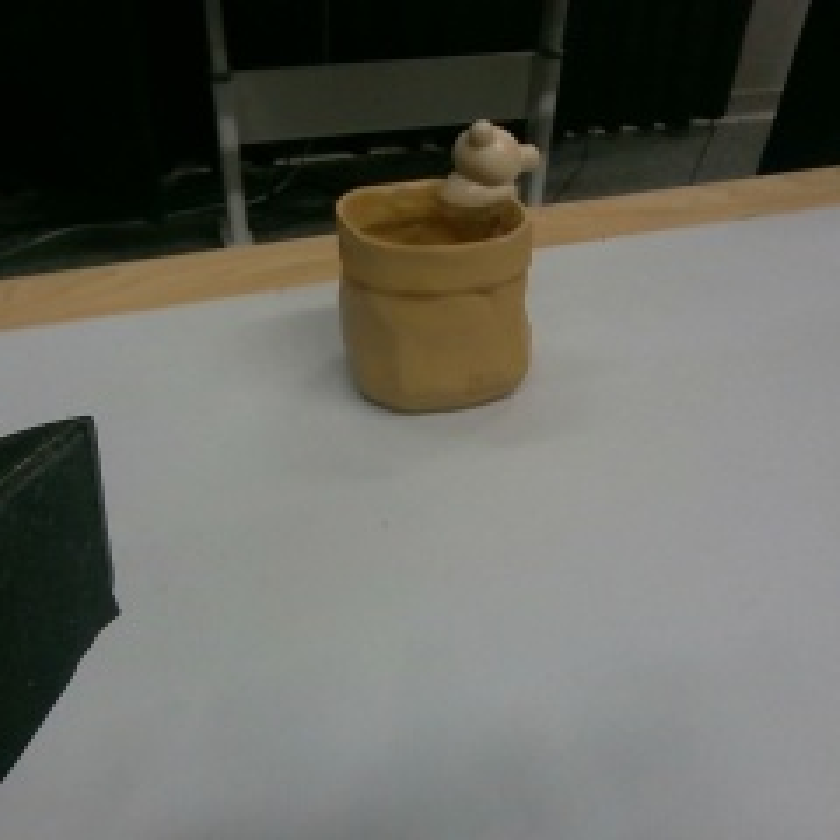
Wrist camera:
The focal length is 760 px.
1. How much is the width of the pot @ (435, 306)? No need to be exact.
about 3 in
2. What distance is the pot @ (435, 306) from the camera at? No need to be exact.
about 11 in
